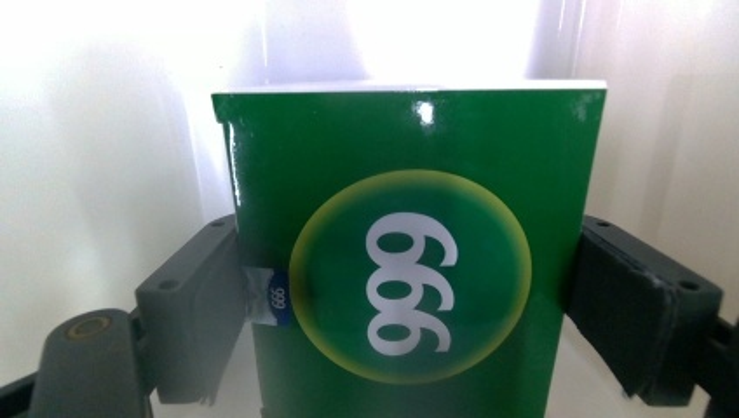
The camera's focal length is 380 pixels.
How far would I have to move to get from the surface at (637, 190) to the surface at (422, 389) in a straight line?
Answer: ~136 millimetres
Where in the image can you see a green box?
Answer: (410, 166)
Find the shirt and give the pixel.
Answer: can't see any shirt
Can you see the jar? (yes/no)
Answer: no
Of the two, the surface at (60, 178) and the surface at (366, 324), which is closest to the camera?
Answer: the surface at (366, 324)
